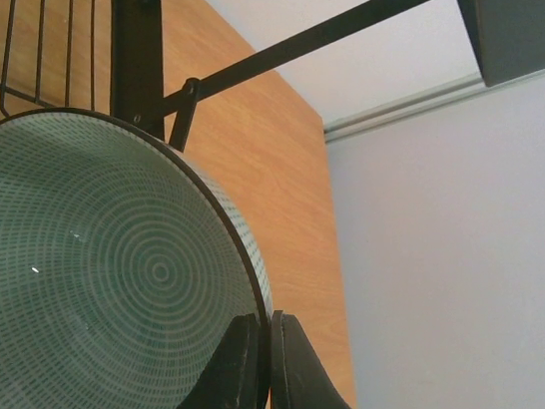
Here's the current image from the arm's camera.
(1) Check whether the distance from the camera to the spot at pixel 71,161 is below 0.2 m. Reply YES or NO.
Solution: YES
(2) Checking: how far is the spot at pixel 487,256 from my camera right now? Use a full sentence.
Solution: In this image, the depth of the spot at pixel 487,256 is roughly 0.566 m.
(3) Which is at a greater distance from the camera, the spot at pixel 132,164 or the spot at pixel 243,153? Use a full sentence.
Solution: Between the spot at pixel 132,164 and the spot at pixel 243,153, the object deeper in the scene is the spot at pixel 243,153.
